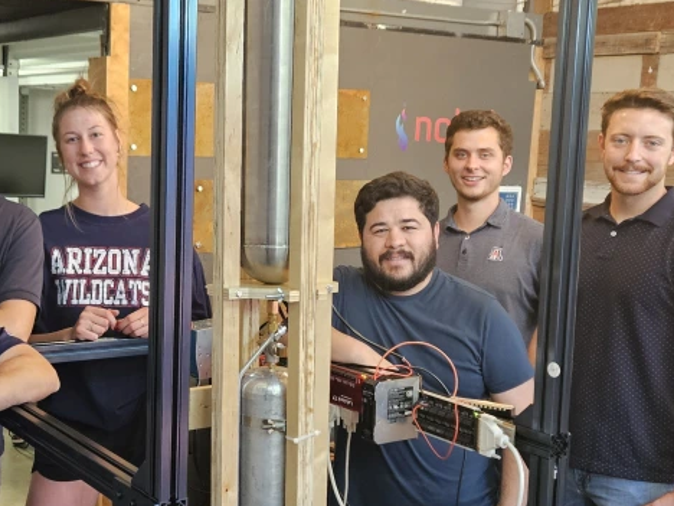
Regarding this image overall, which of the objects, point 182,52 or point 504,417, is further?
point 504,417

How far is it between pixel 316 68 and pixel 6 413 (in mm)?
906

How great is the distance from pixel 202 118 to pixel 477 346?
2172 millimetres

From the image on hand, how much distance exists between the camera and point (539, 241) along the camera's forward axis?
2.93m

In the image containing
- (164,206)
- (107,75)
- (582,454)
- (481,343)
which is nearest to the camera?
(164,206)

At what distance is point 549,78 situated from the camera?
5.72 m

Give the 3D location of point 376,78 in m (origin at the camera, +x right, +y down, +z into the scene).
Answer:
(0.18, -0.82, 4.77)

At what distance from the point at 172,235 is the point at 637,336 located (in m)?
1.64

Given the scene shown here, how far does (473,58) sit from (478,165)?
7.73ft

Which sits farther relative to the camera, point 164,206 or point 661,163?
point 661,163

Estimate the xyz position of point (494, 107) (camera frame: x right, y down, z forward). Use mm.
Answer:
(790, -734, 5180)

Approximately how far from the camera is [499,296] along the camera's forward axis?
111 inches

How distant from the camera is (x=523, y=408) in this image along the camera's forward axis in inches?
86.6

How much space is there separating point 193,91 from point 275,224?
23 centimetres

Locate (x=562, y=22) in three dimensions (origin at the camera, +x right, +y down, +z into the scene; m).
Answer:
(0.37, -0.38, 1.69)

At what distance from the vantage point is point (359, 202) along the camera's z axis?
2.20m

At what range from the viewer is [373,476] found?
7.28ft

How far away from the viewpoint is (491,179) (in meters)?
2.87

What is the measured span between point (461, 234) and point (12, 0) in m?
2.28

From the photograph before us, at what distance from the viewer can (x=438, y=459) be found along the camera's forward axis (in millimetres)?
2200

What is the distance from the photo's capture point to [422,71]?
4.92 metres

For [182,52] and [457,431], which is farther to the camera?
[457,431]

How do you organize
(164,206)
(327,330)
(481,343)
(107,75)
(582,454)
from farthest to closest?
(107,75) → (582,454) → (481,343) → (327,330) → (164,206)
